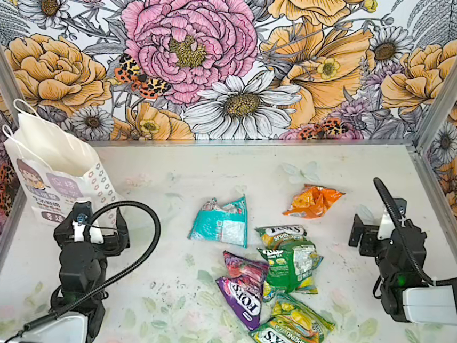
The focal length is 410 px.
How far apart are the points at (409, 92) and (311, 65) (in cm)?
30.7
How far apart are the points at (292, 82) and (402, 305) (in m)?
0.645
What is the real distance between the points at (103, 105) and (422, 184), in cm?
94.5
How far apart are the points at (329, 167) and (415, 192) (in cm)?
24.7
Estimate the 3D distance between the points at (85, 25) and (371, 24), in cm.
69.8
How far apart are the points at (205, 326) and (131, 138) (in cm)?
64.5
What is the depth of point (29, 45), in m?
1.026
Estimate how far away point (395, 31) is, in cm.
100.3
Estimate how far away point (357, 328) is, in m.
0.883
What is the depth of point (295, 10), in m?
0.960
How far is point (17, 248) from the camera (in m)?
1.024
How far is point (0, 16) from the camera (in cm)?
96.5
